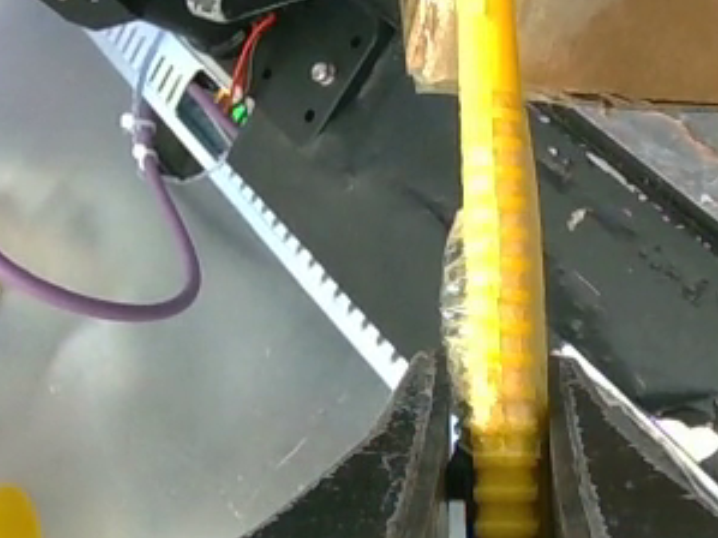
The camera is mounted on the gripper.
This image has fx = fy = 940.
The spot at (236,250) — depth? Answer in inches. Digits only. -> 18.6
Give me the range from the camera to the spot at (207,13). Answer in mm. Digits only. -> 225
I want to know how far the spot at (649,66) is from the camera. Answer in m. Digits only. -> 0.166
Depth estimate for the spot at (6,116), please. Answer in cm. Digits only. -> 63.8
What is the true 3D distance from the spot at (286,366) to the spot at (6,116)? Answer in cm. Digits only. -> 31.1
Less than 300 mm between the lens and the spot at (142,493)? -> no
